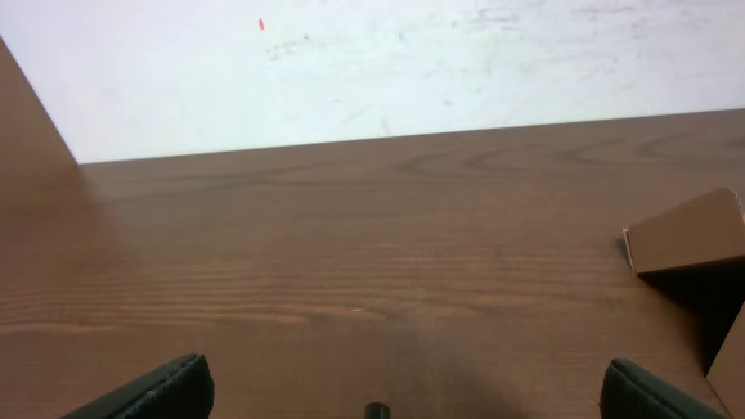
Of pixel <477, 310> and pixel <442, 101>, pixel <442, 101> is higher.
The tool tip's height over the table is 15.7 centimeters.
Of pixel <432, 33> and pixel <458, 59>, pixel <458, 59> is lower.
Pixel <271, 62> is 12.1 centimeters above the table.
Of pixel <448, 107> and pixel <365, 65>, pixel <365, 65> is higher.
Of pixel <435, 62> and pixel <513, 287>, pixel <435, 62> is higher.
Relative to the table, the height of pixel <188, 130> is 4.0 centimeters.
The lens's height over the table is 24.0 centimeters.
